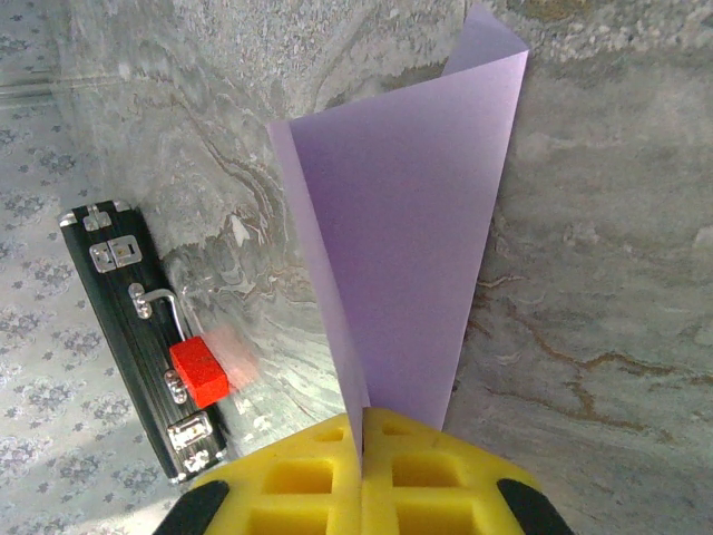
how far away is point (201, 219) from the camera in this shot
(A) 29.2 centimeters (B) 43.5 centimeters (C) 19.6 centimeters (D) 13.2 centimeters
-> (A)
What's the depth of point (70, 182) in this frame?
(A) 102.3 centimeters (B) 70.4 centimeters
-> (B)
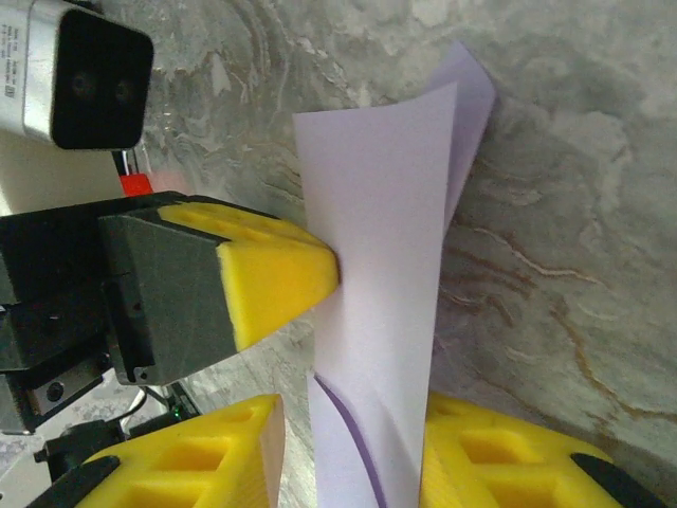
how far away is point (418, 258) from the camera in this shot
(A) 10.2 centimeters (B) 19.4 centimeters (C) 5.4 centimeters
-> (A)
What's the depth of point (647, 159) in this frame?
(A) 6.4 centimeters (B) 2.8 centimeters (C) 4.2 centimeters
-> (A)
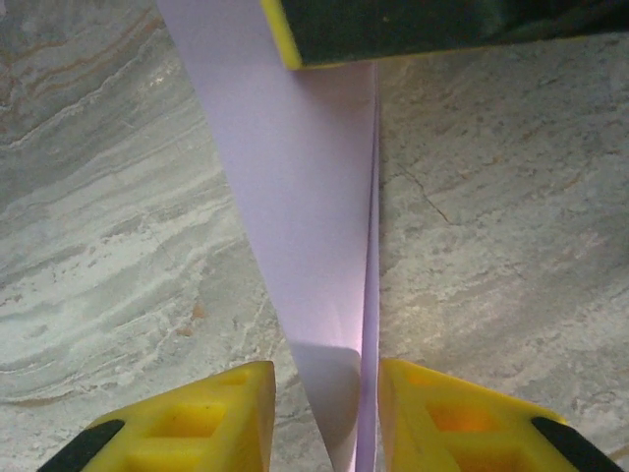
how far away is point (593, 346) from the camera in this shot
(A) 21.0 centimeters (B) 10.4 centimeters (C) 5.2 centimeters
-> (B)
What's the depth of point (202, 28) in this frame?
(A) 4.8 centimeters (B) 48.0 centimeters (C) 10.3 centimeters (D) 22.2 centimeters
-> (C)
